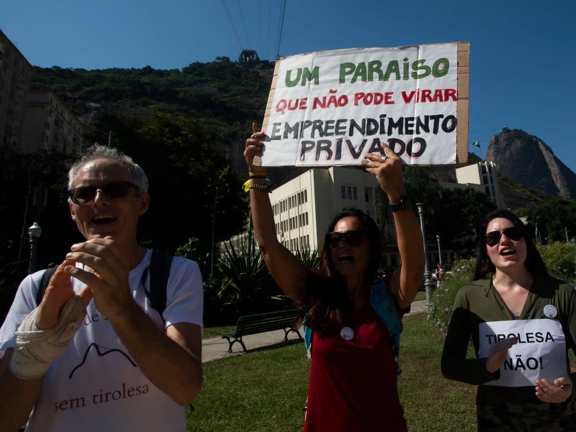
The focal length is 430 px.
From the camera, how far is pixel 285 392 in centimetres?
569

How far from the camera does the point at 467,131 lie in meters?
2.54

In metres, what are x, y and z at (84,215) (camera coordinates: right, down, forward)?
(-0.76, 0.00, 1.64)

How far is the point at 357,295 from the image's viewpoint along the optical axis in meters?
2.35

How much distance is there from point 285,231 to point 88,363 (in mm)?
57401

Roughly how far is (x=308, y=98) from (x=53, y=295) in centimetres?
209

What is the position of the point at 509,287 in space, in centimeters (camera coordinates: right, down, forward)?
(125, 40, 240)

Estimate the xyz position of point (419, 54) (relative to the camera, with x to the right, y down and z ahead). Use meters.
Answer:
(0.86, -1.05, 2.81)

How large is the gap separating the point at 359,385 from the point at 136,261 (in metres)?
1.18

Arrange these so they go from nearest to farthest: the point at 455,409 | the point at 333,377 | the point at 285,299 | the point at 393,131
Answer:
the point at 333,377
the point at 393,131
the point at 455,409
the point at 285,299

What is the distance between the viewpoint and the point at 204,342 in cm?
1148

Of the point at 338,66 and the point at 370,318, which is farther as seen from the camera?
the point at 338,66

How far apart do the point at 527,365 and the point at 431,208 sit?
57812 mm

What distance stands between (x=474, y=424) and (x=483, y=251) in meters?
2.50

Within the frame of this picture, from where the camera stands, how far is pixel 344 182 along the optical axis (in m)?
53.6

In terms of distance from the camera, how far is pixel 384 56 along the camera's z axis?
2888 millimetres

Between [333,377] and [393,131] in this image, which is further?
[393,131]

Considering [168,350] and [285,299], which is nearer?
[168,350]

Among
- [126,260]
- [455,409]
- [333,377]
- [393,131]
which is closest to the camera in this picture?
[126,260]

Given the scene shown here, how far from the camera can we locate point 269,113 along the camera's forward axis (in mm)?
2934

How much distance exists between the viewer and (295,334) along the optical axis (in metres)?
11.8

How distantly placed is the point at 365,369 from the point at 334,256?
0.63m

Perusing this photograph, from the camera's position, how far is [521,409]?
2.13 meters
